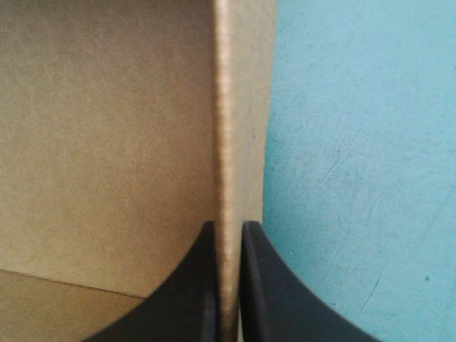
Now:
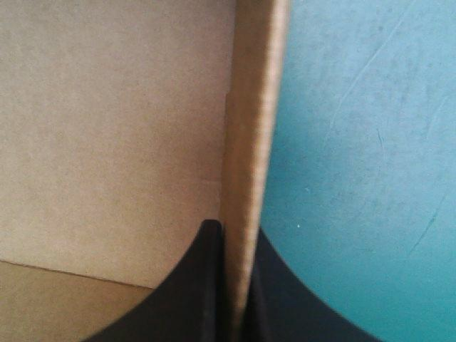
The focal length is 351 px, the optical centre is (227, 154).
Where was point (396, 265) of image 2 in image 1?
[353, 317]
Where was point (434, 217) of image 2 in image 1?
[378, 281]
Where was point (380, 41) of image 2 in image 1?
[338, 159]
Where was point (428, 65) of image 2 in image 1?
[368, 176]
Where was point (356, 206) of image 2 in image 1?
[324, 268]
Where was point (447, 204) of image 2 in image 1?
[386, 272]
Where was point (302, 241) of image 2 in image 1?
hidden
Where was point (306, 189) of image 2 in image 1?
[290, 252]
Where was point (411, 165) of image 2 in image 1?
[360, 241]
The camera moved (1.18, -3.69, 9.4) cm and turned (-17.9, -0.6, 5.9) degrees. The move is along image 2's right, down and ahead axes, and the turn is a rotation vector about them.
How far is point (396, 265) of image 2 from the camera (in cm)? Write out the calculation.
In image 1: (353, 317)
Lens distortion: small
With the camera's turn undone = (353, 317) rotated by (17.9, 0.6, -5.9) degrees = (356, 185)
Disparity in y = 185 − 265 = -80 px
Pixels from centre = 185 − 154 = 31 px
Depth = (focal length × move down − pixels from centre × move ahead) / disparity = (351 × (-3.69) − 31 × 9.4) / (-80) = (-1295.19 − 291.4) / (-80) = -1586.59 / (-80) = 19.8 cm
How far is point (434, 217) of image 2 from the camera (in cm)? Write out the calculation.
In image 1: (378, 281)
Lens distortion: small
With the camera's turn undone = (378, 281) rotated by (17.9, 0.6, -5.9) degrees = (380, 151)
Disparity in y = 151 − 217 = -66 px
Pixels from centre = 151 − 154 = -3 px
Depth = (focal length × move down − pixels from centre × move ahead) / disparity = (351 × (-3.69) − (-3) × 9.4) / (-66) = (-1295.19 − (-28.2)) / (-66) = -1266.99 / (-66) = 19.2 cm
